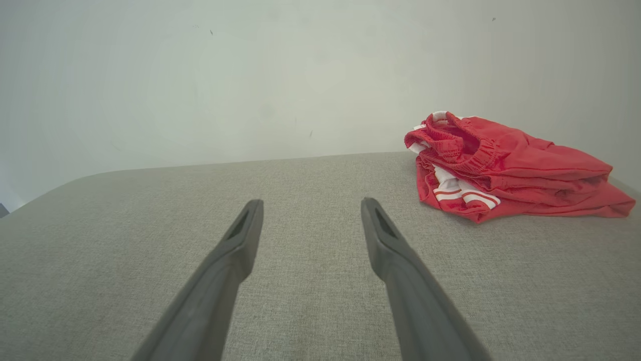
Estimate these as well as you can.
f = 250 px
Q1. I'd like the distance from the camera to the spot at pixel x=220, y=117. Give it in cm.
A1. 62.1 cm

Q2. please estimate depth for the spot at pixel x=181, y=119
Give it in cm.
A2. 63.4 cm

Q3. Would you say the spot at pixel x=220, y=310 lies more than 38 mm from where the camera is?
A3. yes

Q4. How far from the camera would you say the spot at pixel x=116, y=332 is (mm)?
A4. 194 mm

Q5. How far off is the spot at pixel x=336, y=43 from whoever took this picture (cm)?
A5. 51.6 cm

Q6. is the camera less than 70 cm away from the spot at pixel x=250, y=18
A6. yes

